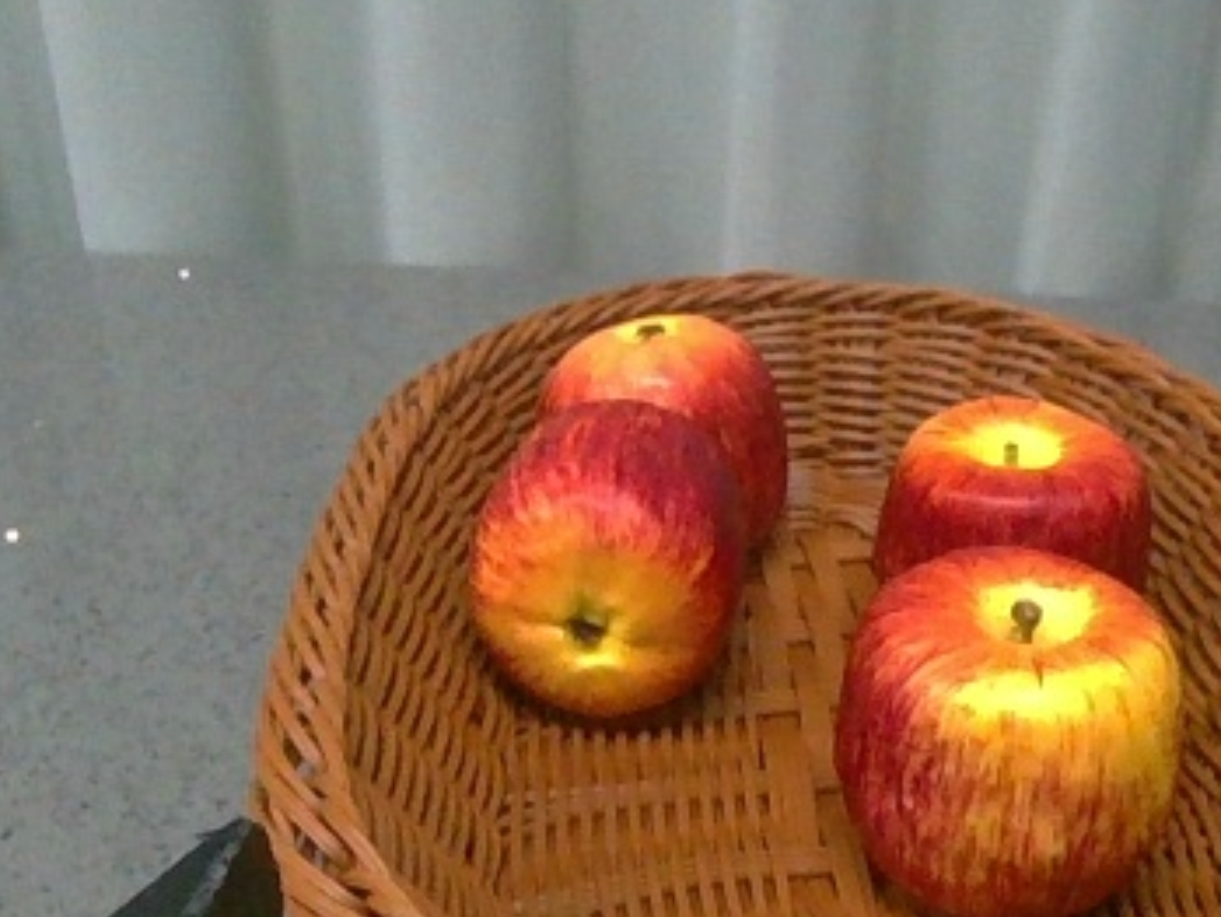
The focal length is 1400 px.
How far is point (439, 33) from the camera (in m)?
0.617
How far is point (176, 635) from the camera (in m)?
0.385
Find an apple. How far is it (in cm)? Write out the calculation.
Location: (1009, 719)
Edge pixels: (837, 736), (1177, 736)
Size in the image = 1177 - 837 = 340 px
True size: about 6.5 cm
Distance = focal length * true size / size in the image = 1400 * 6.5 / 340 = 26.8 cm
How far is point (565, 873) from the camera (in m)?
0.291
